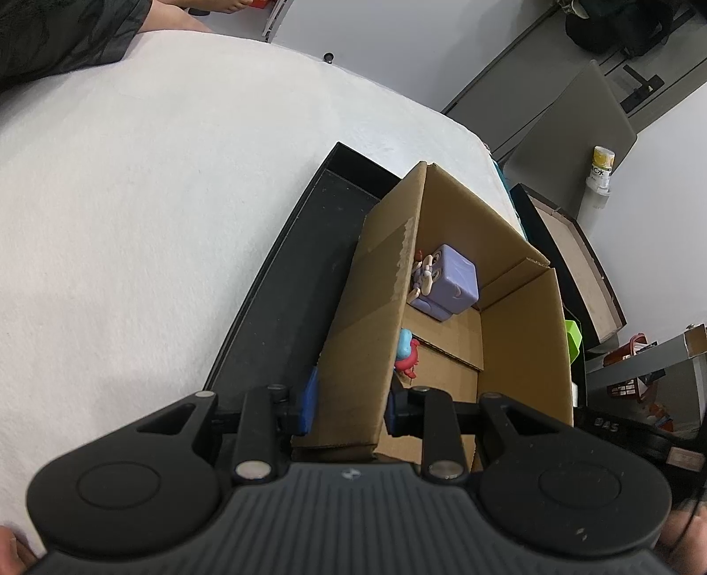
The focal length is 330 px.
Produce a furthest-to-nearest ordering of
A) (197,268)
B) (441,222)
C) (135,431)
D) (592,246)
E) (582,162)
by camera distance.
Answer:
(592,246) → (582,162) → (441,222) → (197,268) → (135,431)

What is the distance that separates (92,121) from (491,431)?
351mm

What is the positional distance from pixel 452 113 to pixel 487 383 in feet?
5.117

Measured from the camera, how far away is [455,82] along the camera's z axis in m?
1.288

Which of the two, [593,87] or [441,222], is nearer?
[441,222]

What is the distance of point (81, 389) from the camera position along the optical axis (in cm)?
13.4

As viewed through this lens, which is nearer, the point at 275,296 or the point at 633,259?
the point at 275,296

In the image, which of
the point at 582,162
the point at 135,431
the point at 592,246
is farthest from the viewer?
the point at 592,246

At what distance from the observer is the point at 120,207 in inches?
7.40

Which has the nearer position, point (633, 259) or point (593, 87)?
point (593, 87)

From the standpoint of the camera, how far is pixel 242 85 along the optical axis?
11.95 inches

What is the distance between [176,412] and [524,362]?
251 mm

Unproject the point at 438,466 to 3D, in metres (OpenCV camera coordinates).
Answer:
(0.019, 0.036, 0.062)

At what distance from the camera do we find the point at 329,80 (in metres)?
0.394

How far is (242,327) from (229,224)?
8.0cm

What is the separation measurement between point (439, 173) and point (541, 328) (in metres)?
0.149

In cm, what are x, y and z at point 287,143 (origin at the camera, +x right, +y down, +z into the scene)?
(-6.2, -15.0, 29.7)

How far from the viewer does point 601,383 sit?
1.643 ft

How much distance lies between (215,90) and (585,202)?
930 millimetres

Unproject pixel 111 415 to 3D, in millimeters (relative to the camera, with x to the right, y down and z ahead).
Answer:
(-132, 66, 138)

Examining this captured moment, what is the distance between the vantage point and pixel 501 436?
6.8 centimetres

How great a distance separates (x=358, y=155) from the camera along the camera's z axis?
29.8 cm

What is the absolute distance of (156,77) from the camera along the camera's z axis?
0.250 meters
